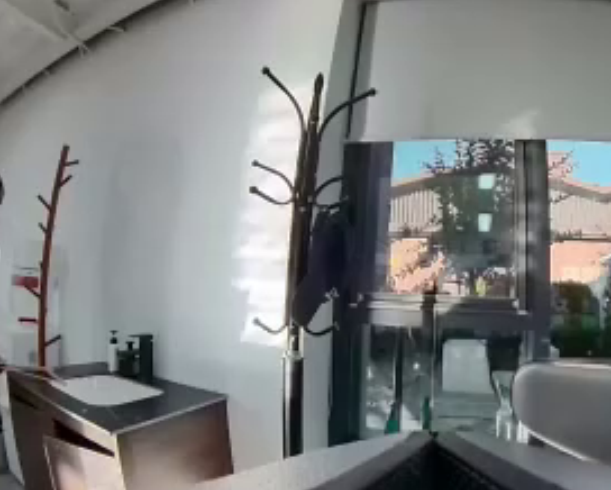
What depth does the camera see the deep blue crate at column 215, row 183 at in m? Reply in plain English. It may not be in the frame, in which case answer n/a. n/a
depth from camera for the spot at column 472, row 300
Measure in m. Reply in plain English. Depth: 1.11m.
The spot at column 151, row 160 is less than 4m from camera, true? Yes.
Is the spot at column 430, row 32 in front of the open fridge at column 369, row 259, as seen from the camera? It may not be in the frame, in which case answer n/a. n/a
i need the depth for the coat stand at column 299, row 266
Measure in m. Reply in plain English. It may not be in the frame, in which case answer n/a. Close to 0.85m.
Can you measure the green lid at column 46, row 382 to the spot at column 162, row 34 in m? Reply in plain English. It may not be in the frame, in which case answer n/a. n/a
